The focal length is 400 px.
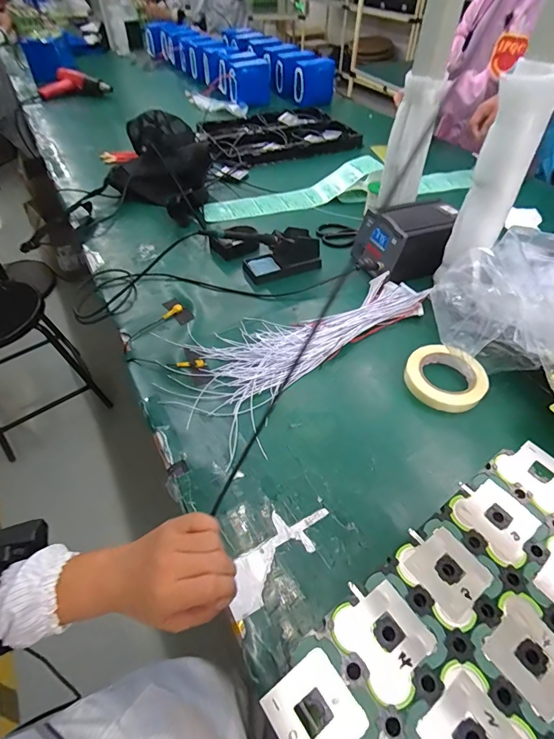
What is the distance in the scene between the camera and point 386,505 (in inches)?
19.12

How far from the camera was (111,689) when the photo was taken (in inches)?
19.91

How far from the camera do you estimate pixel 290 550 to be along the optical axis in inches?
17.66

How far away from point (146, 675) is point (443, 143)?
67.57 inches

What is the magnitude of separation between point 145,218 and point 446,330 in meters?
0.740

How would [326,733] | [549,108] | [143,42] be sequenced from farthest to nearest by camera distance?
1. [143,42]
2. [549,108]
3. [326,733]

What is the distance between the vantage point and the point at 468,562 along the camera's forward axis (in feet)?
1.024

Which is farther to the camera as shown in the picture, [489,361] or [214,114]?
[214,114]

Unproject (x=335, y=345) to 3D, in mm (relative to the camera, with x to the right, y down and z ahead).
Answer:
(94, -39, 642)

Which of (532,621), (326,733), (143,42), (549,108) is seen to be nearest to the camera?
(326,733)

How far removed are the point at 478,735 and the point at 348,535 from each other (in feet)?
0.728

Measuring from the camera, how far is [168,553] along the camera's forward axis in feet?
1.131

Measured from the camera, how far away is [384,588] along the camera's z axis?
299mm

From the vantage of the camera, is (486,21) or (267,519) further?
(486,21)

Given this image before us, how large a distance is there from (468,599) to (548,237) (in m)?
0.606

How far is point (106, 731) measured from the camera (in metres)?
0.421

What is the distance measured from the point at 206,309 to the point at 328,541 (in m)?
0.442

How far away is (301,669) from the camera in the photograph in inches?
10.39

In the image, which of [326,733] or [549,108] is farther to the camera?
[549,108]

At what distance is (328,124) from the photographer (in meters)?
1.343

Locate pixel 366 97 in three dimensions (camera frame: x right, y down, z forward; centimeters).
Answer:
(53.1, -161.6, 236.4)

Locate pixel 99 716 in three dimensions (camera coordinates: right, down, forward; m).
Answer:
(-0.201, 0.392, 0.451)

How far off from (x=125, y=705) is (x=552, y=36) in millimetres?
958
